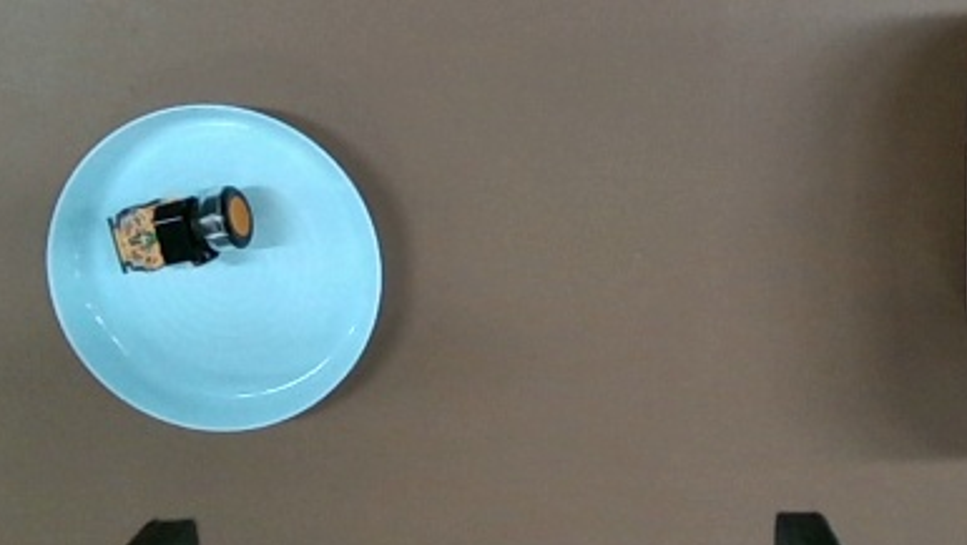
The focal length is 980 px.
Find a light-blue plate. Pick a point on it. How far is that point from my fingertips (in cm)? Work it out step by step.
Where the fingertips would meet: pixel (494, 537), depth ≈ 16.4 cm
Light-blue plate: pixel (242, 340), depth ≈ 55.8 cm
Ahead = object depth - fingertip depth = 55.8 - 16.4 = 39.4 cm
Right of the fingertips ≈ -17.0 cm
Down from the fingertips ≈ 3.6 cm
Total distance = sqrt(ahead^2 + right^2 + down^2) = sqrt(39.4^2 + (-17.0)^2 + 3.6^2) = 43.1 cm
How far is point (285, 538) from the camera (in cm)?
57.8
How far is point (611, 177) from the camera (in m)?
0.544
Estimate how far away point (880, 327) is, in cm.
55.4
